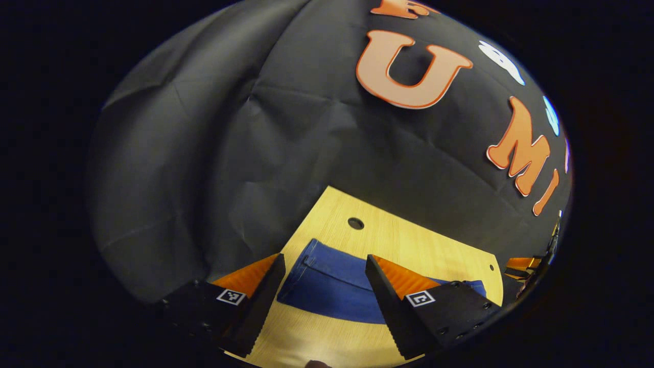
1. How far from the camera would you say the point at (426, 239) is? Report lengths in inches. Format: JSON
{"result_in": 21.2}
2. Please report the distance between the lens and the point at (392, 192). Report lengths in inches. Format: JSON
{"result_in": 21.8}
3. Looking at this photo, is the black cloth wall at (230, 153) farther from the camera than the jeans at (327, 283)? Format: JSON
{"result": true}
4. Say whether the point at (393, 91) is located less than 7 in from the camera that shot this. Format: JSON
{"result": false}
